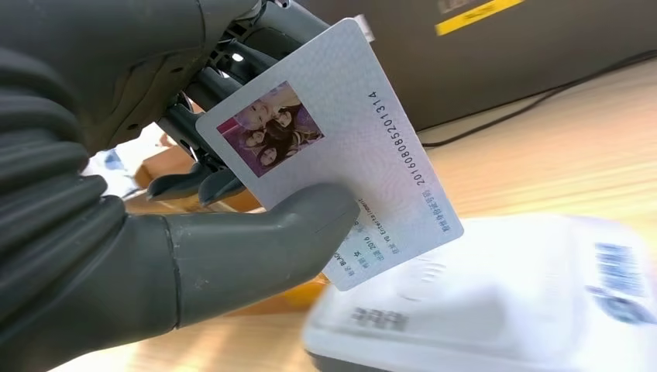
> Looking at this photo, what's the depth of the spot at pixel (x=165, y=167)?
About 28.9 cm.
